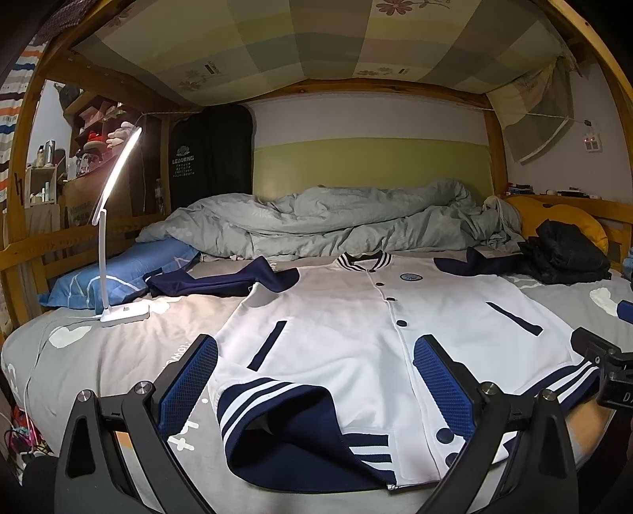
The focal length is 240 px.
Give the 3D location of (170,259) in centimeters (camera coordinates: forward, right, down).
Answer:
(76.9, -52.5, -2.7)

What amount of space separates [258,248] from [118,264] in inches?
20.77

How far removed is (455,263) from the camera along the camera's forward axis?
645 mm

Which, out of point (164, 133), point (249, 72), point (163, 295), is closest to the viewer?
point (163, 295)

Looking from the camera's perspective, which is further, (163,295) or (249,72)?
(249,72)

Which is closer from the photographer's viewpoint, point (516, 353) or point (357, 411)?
point (357, 411)

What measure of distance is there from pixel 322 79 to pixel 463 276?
3.844 feet

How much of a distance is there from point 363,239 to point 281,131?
2.587 feet

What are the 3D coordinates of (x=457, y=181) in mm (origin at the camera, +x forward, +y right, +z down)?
(1067, 741, -451)

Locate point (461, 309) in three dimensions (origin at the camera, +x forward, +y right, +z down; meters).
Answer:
(0.383, 0.266, 0.078)

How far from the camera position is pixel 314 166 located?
47.64 inches

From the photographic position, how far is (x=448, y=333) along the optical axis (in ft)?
1.041

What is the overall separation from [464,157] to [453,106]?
0.342 metres

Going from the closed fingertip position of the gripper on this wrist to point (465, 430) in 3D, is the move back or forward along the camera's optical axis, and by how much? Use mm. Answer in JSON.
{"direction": "back", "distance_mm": 77}

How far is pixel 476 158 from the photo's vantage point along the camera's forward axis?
1.145m

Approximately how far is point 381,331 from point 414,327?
5.6 cm

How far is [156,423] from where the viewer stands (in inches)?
1.97

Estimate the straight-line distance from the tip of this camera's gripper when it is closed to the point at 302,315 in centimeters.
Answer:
31.4

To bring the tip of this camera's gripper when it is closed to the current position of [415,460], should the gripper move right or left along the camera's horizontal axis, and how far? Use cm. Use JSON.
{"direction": "right", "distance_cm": 8.1}

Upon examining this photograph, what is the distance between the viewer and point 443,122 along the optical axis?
43.62 inches

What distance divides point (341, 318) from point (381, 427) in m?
0.249

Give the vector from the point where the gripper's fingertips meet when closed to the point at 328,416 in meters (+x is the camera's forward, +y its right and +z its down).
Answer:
(0.038, 0.011, 0.085)

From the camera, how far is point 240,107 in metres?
1.062

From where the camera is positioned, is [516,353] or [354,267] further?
[354,267]

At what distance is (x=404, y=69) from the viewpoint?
0.780m

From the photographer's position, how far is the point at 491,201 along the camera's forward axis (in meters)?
0.905

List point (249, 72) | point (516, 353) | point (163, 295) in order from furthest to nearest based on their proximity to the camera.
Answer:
point (249, 72) → point (163, 295) → point (516, 353)
